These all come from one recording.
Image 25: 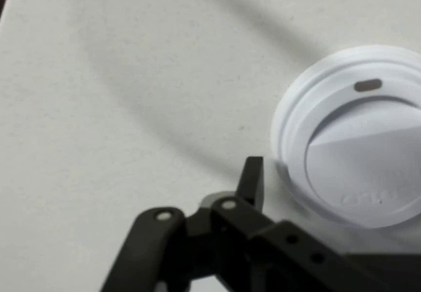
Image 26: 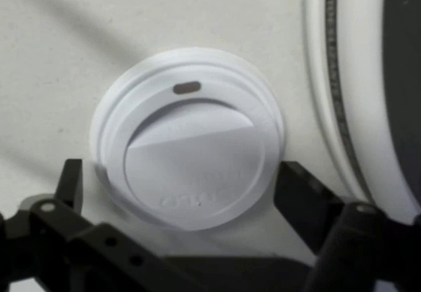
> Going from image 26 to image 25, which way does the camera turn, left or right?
left
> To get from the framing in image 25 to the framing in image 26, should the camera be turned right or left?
right
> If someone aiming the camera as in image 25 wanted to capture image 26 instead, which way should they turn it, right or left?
right
